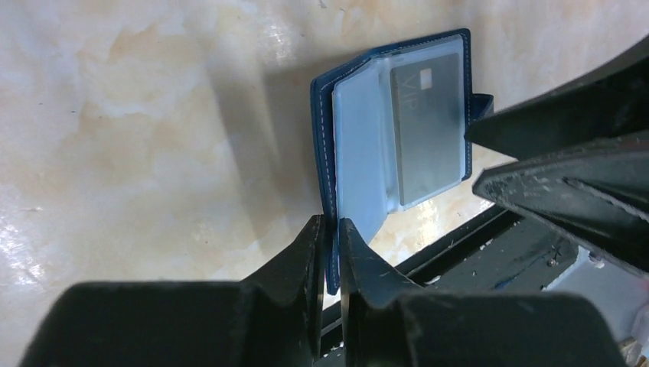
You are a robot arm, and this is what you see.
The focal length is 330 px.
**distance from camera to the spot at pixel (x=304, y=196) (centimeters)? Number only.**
18.8

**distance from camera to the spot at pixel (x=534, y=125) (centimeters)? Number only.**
18.0

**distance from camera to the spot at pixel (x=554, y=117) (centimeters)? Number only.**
17.5

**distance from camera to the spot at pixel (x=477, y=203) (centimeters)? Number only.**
27.1

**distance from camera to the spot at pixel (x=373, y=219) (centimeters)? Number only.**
18.2

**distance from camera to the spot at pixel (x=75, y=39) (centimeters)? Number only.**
12.0

